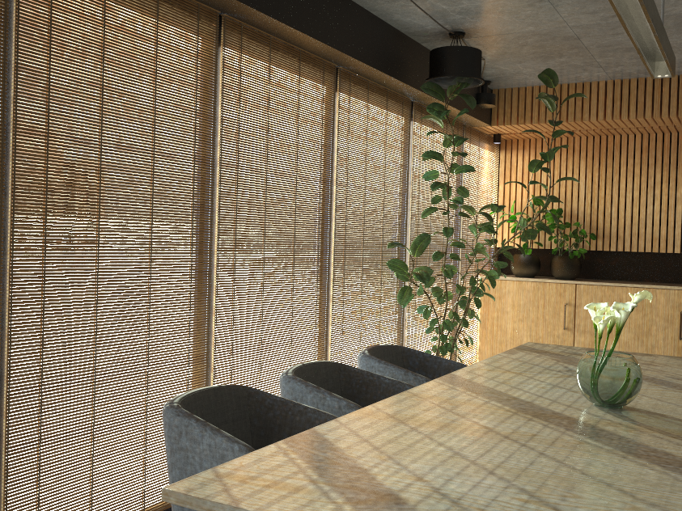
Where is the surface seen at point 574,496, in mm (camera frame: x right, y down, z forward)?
(689, 709, 2110)

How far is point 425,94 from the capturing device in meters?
6.75

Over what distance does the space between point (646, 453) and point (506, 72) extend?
569cm

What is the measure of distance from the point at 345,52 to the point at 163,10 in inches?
66.4

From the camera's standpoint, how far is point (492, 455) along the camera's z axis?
8.18 feet

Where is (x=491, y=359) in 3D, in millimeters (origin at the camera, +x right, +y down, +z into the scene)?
(965, 666, 4595)

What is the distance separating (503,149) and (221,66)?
5.75 m

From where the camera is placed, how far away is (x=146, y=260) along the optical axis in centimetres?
404

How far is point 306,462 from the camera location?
2.35m

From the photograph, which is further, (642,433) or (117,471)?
(117,471)

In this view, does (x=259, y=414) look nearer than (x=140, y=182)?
Yes

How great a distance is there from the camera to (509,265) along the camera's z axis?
9.66 metres

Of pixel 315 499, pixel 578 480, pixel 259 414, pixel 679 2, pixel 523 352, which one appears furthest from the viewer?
pixel 679 2

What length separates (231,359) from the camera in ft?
15.6

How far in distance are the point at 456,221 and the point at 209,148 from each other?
171 inches

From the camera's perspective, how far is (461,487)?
2.15 m

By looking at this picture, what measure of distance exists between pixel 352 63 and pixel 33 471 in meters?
3.74

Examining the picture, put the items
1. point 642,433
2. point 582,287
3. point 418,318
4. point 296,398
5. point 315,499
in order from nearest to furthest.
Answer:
1. point 315,499
2. point 642,433
3. point 296,398
4. point 418,318
5. point 582,287

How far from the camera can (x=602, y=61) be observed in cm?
700

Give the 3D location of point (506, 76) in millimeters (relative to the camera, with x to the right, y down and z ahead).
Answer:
(1795, -1940, 7741)

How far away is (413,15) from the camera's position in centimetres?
578

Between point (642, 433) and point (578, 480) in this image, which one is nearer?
point (578, 480)

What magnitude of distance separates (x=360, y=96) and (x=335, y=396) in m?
3.21
